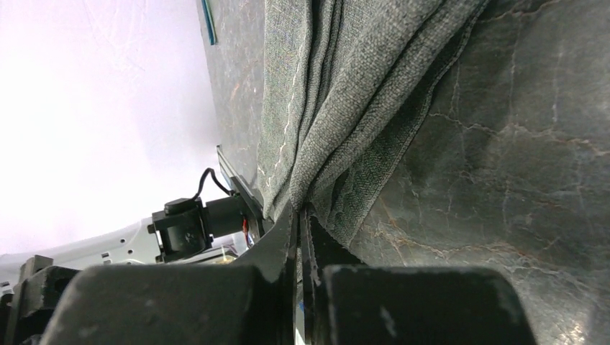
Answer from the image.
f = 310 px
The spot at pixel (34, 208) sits 668 mm from the camera.
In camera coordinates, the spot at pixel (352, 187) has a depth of 172 mm.
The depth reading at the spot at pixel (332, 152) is 141 mm.
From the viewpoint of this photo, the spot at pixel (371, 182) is 158 mm away.
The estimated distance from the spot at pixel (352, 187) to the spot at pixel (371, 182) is 16 mm.
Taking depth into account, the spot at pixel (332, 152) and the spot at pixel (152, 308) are 116 mm apart.
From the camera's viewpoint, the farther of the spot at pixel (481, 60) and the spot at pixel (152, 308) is the spot at pixel (481, 60).
